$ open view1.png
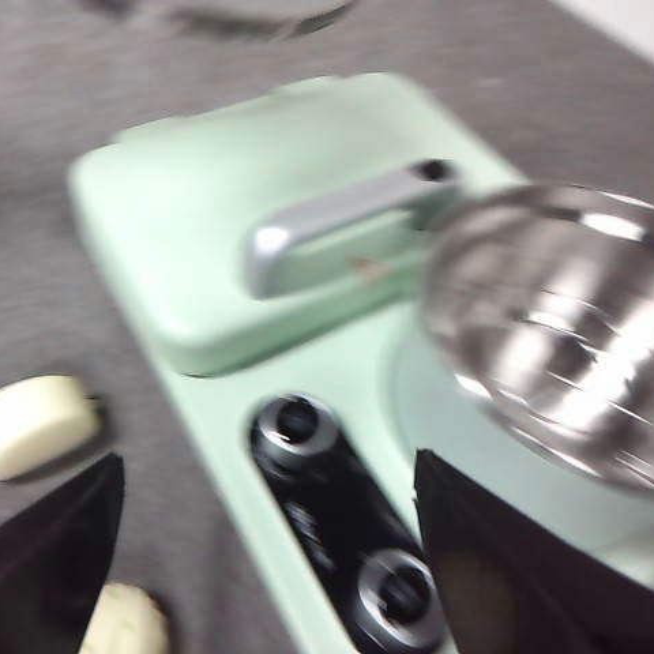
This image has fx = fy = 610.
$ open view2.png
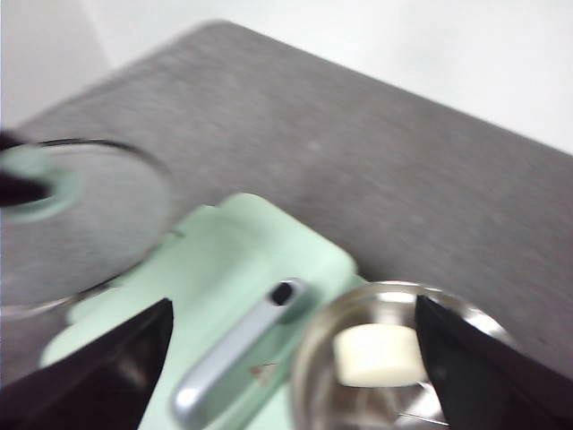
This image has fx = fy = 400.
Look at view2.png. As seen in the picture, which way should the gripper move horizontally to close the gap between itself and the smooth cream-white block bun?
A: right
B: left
A
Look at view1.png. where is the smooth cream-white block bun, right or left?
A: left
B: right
A
